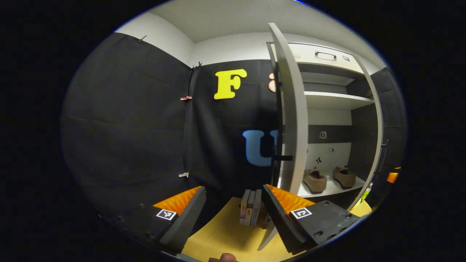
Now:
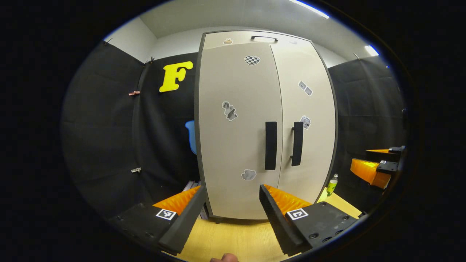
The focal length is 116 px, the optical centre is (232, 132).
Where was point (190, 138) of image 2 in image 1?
[246, 147]
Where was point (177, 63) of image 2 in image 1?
[229, 70]
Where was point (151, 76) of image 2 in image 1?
[202, 82]
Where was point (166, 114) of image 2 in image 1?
[222, 122]
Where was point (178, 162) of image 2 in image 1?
[230, 169]
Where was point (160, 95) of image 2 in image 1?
[215, 102]
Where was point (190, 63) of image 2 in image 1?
[243, 71]
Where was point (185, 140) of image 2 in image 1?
[242, 149]
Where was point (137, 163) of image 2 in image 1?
[185, 168]
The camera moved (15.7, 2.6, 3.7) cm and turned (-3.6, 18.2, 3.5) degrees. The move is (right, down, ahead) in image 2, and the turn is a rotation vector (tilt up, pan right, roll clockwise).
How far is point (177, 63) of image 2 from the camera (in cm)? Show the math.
In image 1: (229, 70)
Lens distortion: too large to triangulate
Depth by eye ≈ 84.2 cm
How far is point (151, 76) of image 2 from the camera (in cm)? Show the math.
In image 1: (202, 82)
Lens distortion: too large to triangulate
Depth by eye ≈ 77.9 cm
